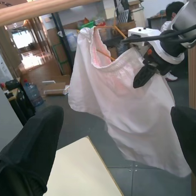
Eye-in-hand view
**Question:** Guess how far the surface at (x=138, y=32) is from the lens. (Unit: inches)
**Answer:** 12.3 in.

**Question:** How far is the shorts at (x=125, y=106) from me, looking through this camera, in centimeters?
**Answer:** 44.4 cm.

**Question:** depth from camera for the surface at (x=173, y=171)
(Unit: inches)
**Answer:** 16.9 in.

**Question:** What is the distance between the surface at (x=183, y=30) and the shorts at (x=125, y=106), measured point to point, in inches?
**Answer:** 9.4 in.

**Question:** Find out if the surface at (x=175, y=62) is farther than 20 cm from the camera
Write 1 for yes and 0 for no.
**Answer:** 1

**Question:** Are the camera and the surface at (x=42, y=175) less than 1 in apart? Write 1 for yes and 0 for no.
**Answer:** 0

